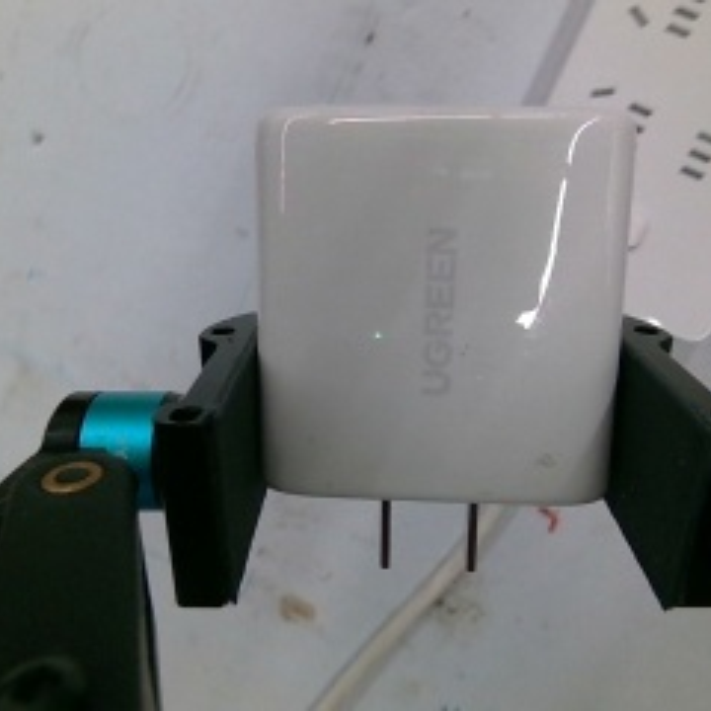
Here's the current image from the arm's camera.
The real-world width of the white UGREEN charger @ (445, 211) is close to 5.2cm.
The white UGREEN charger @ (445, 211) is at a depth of 9.0cm.
